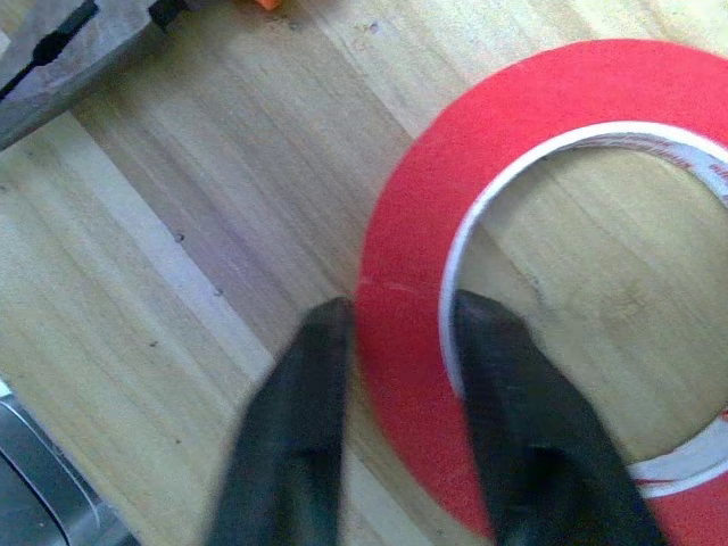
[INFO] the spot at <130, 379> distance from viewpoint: 108 mm
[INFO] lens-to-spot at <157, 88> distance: 104 mm
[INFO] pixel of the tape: <546, 284>
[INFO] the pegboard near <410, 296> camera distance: Pegboard not visible
